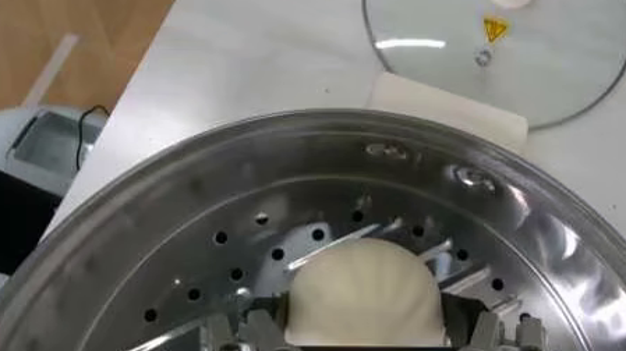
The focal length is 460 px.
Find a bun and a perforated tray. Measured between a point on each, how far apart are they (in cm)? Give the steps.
Bun: at (364, 297), depth ≈ 23.3 cm
Perforated tray: at (172, 341), depth ≈ 23.9 cm
Difference across the image ≈ 10.4 cm
Depth difference = 23.9 - 23.3 = 0.6 cm
Straight-line distance = sqrt(difference across the image^2 + depth difference^2) = sqrt(10.4^2 + 0.6^2) = 10.4 cm
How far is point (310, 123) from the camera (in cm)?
19.6
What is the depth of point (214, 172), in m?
0.214
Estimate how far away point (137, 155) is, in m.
0.425
